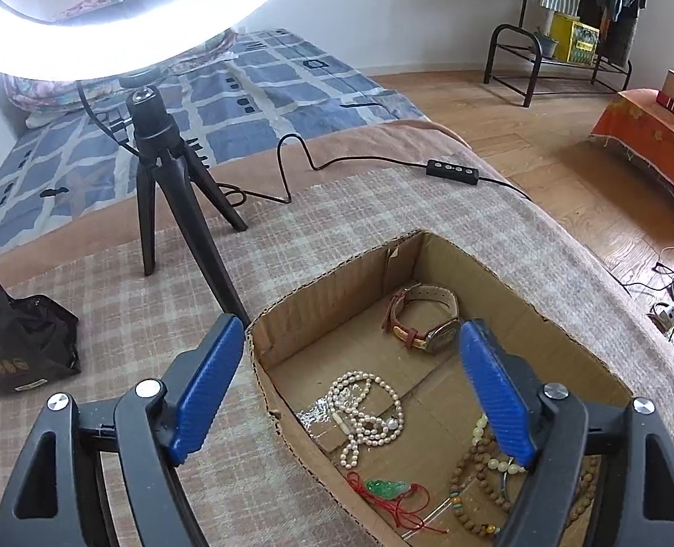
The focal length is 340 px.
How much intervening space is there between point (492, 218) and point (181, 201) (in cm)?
32.4

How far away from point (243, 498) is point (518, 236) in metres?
0.363

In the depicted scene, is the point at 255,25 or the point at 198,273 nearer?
the point at 198,273

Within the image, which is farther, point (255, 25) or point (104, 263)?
point (255, 25)

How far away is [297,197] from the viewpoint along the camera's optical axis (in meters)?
0.386

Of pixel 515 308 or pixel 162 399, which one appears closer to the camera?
pixel 162 399

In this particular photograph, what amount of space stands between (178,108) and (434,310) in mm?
664

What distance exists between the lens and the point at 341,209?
37.2 cm

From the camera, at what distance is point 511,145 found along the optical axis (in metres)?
1.123

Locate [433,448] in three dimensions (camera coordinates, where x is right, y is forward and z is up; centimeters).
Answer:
(6.6, 21.1, -12.5)

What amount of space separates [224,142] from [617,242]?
1.105 meters

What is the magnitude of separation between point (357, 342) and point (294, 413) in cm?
7.5

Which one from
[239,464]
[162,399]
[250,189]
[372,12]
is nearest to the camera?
[162,399]

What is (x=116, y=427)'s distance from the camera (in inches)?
2.39

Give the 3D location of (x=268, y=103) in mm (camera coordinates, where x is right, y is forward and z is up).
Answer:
(-138, 604, 333)

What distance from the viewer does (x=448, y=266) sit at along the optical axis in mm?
263

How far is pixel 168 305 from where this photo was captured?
0.961ft

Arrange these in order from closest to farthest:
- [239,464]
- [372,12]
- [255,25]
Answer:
[239,464], [255,25], [372,12]

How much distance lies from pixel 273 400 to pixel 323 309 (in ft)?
0.277

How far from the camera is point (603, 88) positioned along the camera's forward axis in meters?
1.875

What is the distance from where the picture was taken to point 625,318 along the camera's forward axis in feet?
0.861

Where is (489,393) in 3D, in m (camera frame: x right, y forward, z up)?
(0.044, 0.088, -0.036)

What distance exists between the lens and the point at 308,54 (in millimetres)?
855
